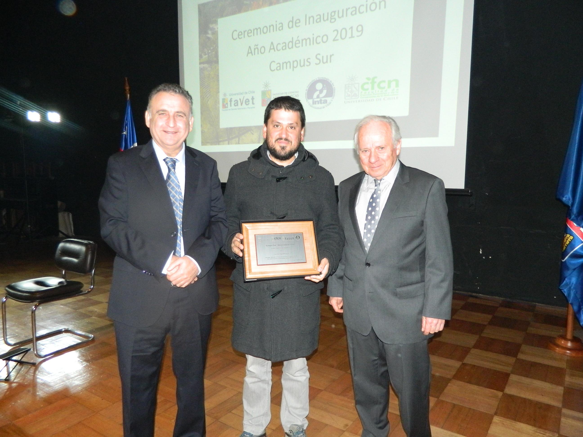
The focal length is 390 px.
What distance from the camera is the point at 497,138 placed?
4.41 m

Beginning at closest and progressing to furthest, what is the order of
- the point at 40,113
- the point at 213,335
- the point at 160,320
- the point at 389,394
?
the point at 160,320 → the point at 389,394 → the point at 213,335 → the point at 40,113

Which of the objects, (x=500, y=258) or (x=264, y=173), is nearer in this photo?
(x=264, y=173)

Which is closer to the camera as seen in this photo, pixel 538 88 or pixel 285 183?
pixel 285 183

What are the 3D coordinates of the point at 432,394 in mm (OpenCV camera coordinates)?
(970, 1208, 2656)

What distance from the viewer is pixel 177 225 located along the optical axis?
175 cm

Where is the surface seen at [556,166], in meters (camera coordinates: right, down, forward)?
(2.85, -0.56, 4.16)

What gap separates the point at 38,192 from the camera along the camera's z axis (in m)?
8.60

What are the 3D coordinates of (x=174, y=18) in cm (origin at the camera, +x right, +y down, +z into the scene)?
(-198, -339, 655)

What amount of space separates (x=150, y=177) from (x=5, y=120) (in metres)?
9.52

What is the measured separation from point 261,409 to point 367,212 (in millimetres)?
1154

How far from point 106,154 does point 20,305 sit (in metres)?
4.62

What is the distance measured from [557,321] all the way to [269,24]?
183 inches

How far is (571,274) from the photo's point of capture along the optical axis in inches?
127

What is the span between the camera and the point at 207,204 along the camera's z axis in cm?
186

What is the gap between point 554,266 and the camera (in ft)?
14.1

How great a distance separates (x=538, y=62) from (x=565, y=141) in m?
0.88

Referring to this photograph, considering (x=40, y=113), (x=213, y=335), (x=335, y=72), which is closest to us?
(x=213, y=335)

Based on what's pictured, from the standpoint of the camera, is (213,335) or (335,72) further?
(335,72)

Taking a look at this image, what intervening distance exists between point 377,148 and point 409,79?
2.76 meters

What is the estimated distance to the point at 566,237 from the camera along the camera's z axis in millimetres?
3281

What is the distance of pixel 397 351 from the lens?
70.1 inches

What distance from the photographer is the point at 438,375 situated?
2928 mm
